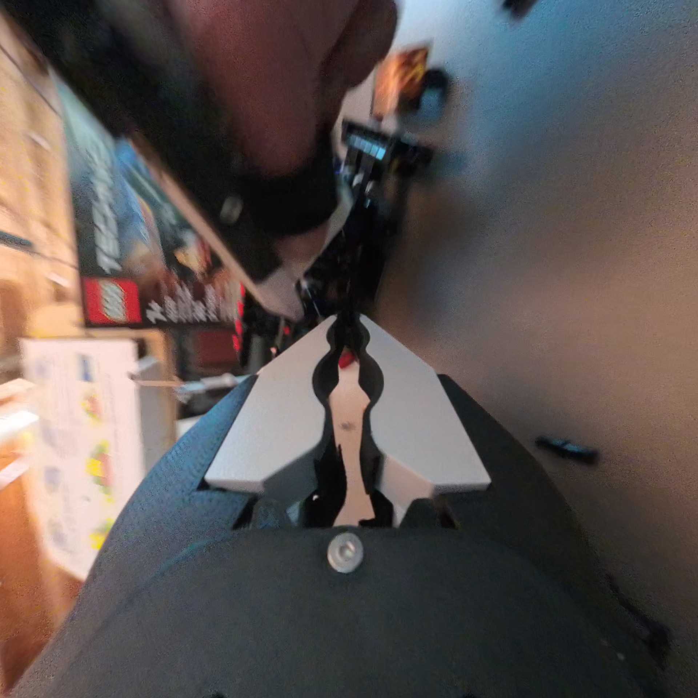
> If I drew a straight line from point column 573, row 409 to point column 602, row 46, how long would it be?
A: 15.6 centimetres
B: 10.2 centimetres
B: 10.2 centimetres
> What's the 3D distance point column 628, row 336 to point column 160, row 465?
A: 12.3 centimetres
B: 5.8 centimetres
A: 12.3 centimetres
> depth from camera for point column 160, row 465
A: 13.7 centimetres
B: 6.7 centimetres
B: 6.7 centimetres
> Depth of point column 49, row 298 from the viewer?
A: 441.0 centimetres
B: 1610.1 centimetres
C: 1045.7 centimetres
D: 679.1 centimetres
A: 441.0 centimetres
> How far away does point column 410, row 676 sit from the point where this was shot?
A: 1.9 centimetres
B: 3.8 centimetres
B: 3.8 centimetres
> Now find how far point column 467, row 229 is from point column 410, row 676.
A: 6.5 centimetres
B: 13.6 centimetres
B: 13.6 centimetres
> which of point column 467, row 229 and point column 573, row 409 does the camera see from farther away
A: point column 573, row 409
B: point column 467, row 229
B: point column 467, row 229
